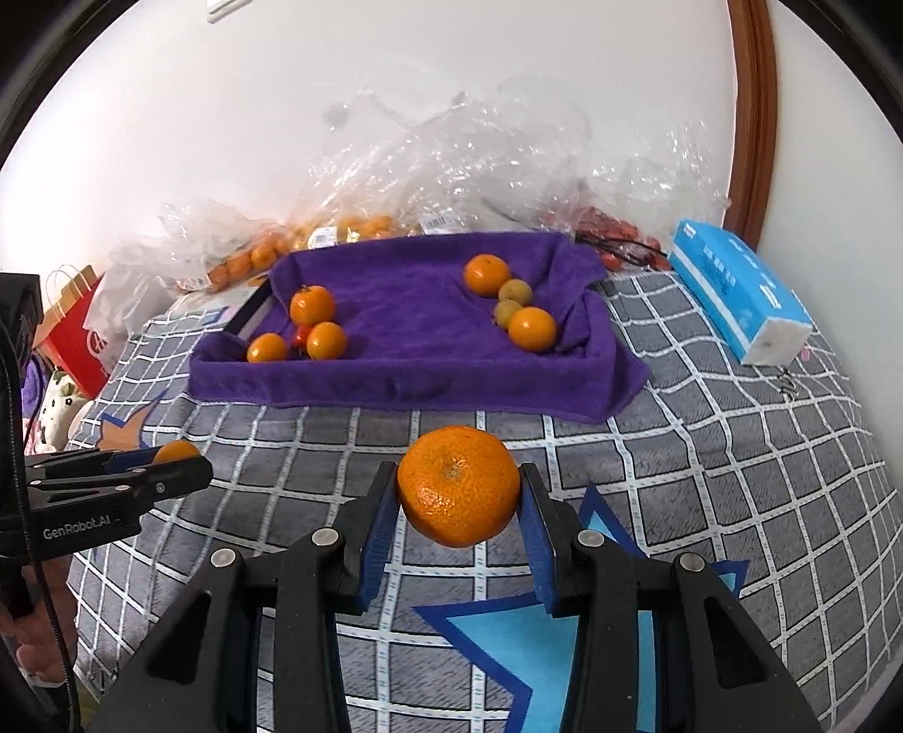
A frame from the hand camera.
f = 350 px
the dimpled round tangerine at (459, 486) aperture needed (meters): 0.038
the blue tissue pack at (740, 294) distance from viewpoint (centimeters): 20.8
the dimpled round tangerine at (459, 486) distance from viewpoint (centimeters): 9.8
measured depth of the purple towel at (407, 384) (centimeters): 21.6
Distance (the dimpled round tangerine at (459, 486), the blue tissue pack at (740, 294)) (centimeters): 27.5
